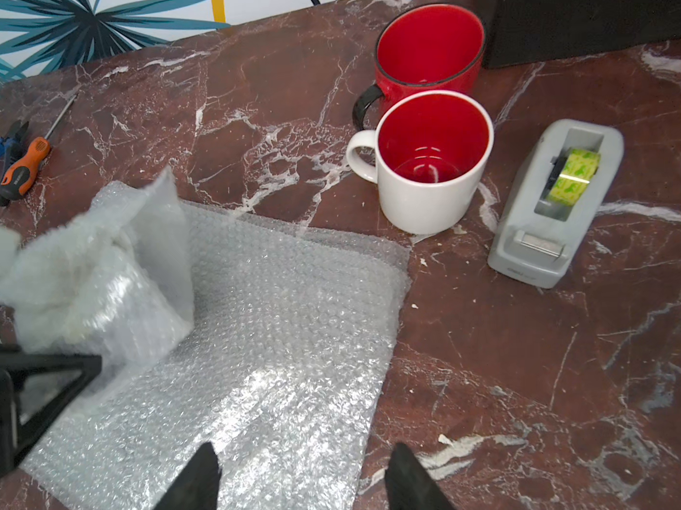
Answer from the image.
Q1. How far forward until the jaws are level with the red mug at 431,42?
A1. About 30.5 centimeters, forward only.

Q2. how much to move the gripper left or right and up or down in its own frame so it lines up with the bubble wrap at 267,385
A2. Go 3.2 centimeters left and 13.3 centimeters down.

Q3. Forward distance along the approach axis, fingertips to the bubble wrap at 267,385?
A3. 16.5 centimeters along the approach axis.

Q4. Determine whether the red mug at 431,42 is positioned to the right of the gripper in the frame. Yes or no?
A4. yes

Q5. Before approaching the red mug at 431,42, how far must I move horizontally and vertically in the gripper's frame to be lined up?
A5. Shift 12.2 centimeters right and 13.3 centimeters up.

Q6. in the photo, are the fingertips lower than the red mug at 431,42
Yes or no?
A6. Yes.

